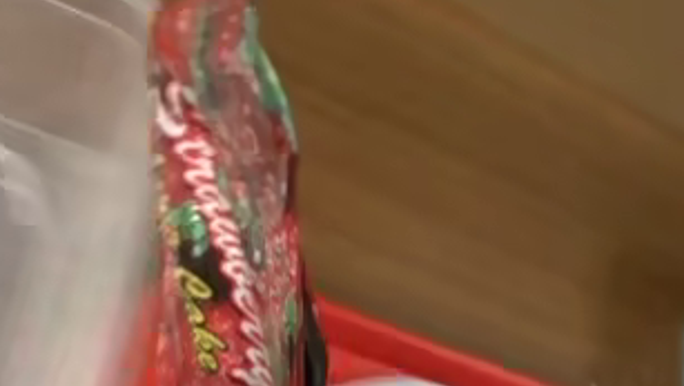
Which is farther from the spot the photo was taken from, pixel (275, 23) or pixel (580, 68)?
pixel (580, 68)

Camera-to-pixel (466, 302) range in centimeters?
approximately 35.8 cm

Kindly provide the distance between pixel (373, 375) and pixel (444, 271). Answer in centimeters.
approximately 7.0 cm

How far does the camera sit from pixel (301, 83) in centimeters?
approximately 35.0 cm

What's the camera depth reading for pixel (444, 271) in centimeters?
approximately 35.8 cm

What's the depth to pixel (373, 375) in centimeters?
approximately 31.4 cm

